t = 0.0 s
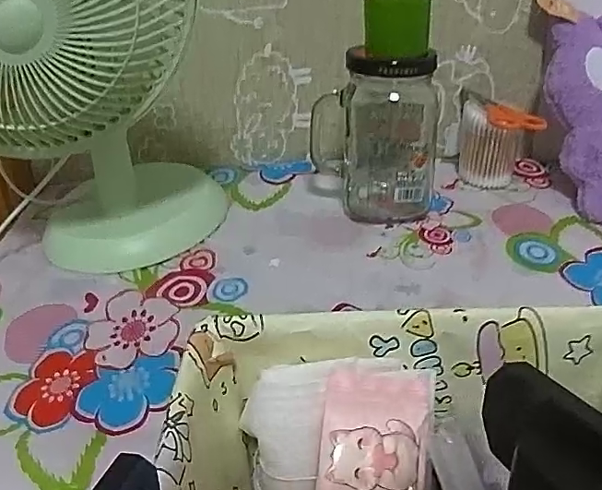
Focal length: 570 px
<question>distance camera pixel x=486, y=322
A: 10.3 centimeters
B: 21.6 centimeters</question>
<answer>B</answer>
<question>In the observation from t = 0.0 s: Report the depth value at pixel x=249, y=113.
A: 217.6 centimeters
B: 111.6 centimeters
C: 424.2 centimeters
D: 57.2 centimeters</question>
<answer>D</answer>
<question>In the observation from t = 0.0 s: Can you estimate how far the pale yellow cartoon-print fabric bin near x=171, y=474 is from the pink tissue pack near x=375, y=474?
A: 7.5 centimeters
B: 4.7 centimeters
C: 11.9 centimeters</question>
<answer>A</answer>
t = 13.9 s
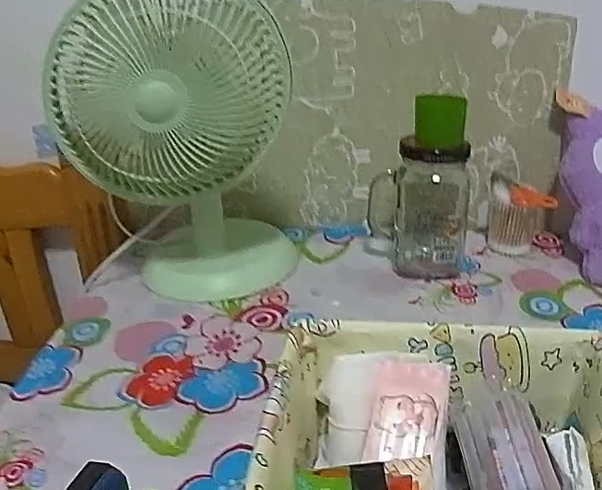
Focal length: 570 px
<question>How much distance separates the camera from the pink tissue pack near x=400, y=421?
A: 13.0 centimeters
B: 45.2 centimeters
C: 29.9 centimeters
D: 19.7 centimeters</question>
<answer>C</answer>
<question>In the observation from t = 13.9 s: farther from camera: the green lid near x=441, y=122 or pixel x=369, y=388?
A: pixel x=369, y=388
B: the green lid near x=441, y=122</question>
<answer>B</answer>
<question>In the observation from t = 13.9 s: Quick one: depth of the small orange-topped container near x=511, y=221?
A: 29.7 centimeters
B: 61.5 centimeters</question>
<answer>B</answer>
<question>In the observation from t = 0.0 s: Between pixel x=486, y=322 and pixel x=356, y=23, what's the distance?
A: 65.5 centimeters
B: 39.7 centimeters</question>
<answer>B</answer>
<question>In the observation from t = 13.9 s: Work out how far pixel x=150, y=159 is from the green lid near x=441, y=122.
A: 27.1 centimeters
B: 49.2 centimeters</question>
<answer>A</answer>
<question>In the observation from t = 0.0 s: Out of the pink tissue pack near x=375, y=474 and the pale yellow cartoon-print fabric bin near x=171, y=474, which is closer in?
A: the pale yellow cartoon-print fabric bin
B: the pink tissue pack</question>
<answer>A</answer>
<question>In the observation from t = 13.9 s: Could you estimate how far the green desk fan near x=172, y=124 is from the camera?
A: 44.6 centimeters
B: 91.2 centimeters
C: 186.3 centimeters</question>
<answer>A</answer>
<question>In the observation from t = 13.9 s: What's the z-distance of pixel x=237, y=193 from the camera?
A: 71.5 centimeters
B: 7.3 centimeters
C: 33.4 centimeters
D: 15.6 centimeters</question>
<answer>A</answer>
